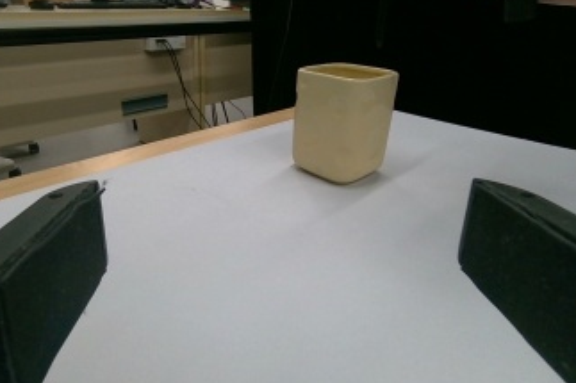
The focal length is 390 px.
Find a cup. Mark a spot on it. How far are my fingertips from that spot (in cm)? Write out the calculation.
Where the fingertips would meet: at (272, 198), depth ≈ 11.4 cm
Cup: at (345, 91), depth ≈ 35.6 cm
Ahead = object depth − fingertip depth = 35.6 − 11.4 = 24.2 cm
Right of the fingertips ≈ 8.7 cm
Down from the fingertips ≈ -8.2 cm
Total distance = √(ahead² + right² + down²) = √(24.2² + 8.7² + (-8.2)²) = 27.0 cm
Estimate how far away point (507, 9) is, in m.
0.335
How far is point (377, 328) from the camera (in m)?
0.225
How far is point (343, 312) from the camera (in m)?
0.236
